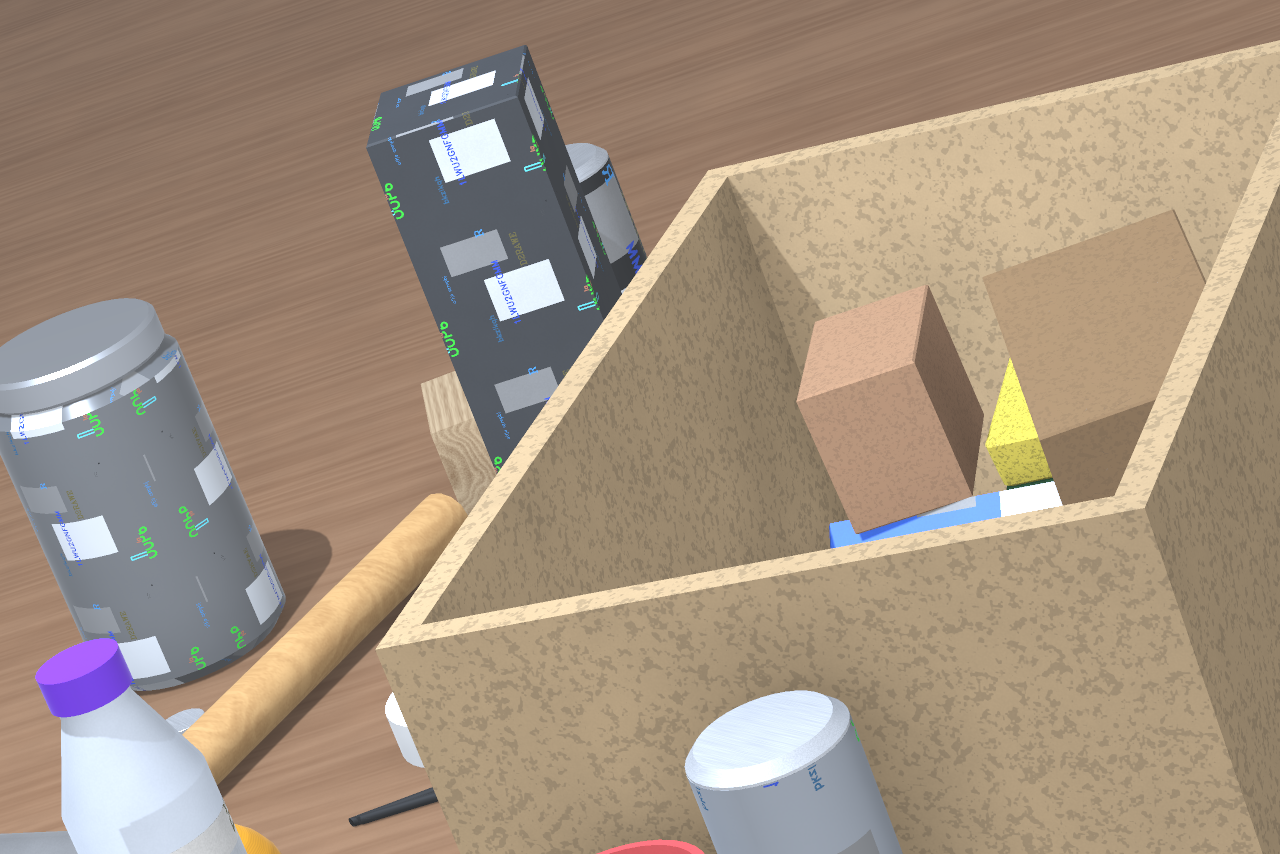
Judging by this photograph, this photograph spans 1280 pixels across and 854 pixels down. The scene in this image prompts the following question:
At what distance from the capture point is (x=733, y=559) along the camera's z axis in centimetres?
162.6

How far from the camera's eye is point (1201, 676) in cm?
129.9

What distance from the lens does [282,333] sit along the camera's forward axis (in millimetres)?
2264

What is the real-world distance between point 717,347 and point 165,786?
30.2cm

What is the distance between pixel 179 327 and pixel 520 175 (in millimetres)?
607

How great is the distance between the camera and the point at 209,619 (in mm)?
1865

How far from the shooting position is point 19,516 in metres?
2.148

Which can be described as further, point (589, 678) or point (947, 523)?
point (947, 523)

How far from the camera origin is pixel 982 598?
1.309 metres

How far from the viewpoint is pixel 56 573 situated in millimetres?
1875

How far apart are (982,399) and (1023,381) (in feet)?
0.532

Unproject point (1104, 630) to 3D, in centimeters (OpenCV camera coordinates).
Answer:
(13.9, 6.1, 130.1)

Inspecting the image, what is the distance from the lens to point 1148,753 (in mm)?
1317

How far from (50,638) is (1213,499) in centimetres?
78.3

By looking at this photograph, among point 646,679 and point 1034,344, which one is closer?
point 646,679

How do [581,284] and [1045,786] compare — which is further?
[581,284]

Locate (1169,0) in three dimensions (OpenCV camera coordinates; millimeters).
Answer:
(274, -221, 2251)
